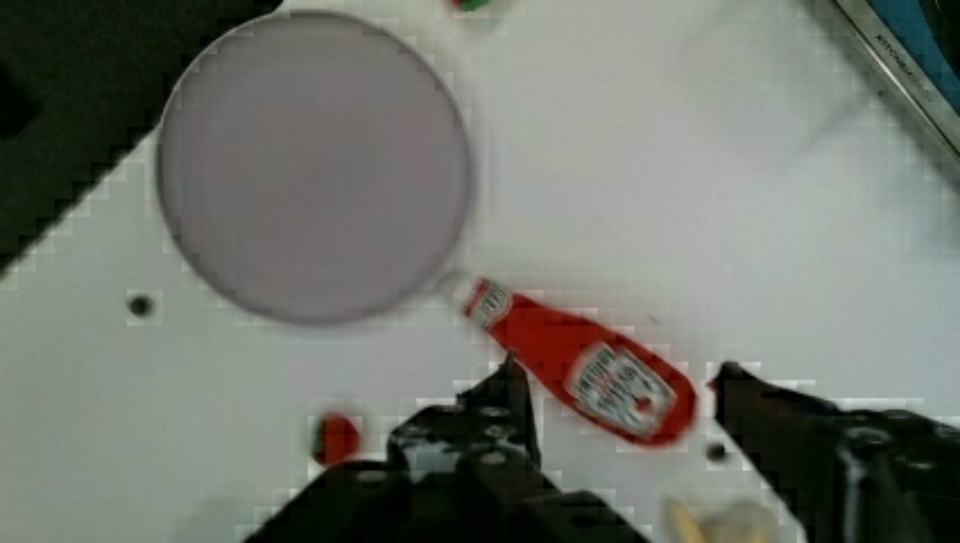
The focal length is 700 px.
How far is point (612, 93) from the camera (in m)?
0.54
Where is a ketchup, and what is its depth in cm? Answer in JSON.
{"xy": [578, 365], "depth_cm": 49.7}
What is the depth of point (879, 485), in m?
0.11
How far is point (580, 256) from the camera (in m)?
0.54
